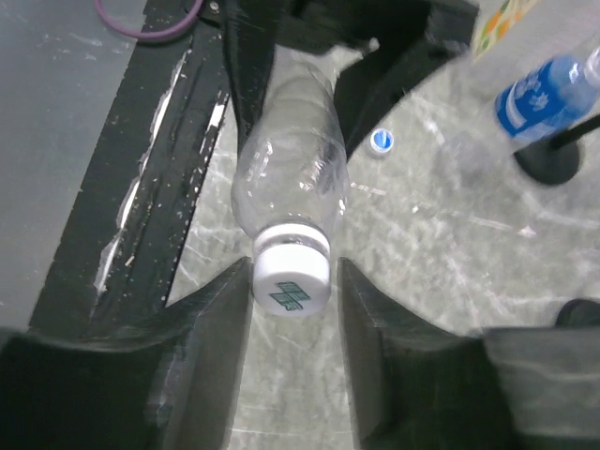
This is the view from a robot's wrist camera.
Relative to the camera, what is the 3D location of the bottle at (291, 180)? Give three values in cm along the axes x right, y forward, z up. [-0.6, 15.2, 1.8]
